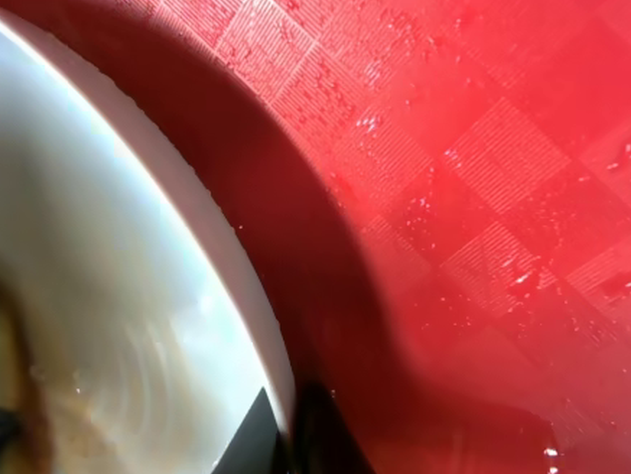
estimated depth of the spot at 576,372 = 7.8 cm
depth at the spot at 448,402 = 8.9 cm
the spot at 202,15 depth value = 7.8 cm
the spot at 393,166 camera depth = 7.6 cm
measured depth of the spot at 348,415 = 9.9 cm
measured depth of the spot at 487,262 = 7.6 cm
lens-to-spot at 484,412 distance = 8.7 cm
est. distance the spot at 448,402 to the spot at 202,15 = 8.2 cm
